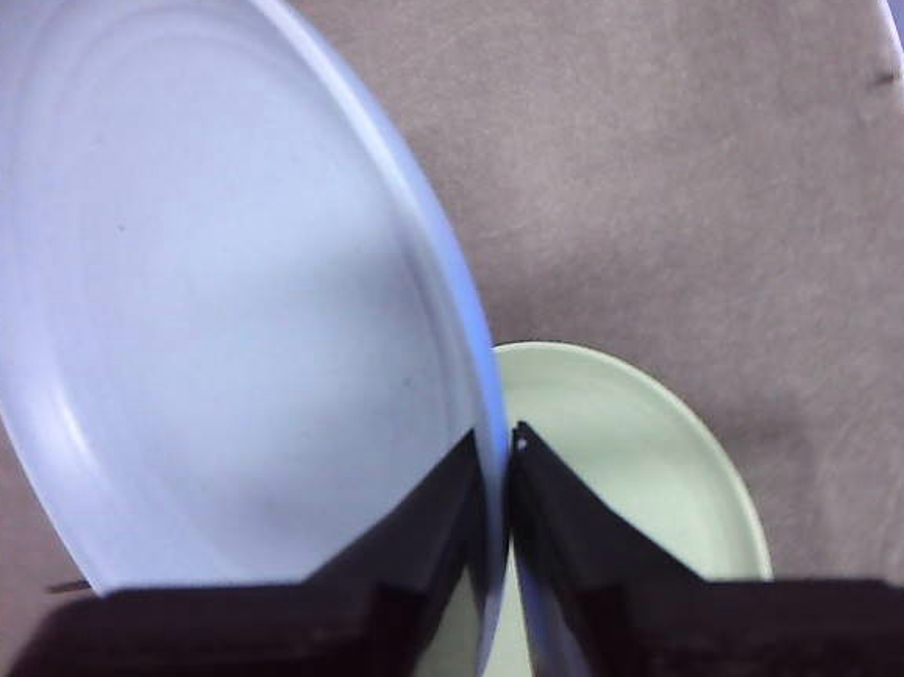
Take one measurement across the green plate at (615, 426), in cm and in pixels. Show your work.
Real size ≈ 13.4 cm
Edges: (514, 343), (769, 557)
Size in the image = √((769 - 514)² + (557 - 343)²) = 333 px
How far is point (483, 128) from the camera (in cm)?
37.2
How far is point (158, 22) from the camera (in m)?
0.143
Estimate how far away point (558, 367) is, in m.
0.322
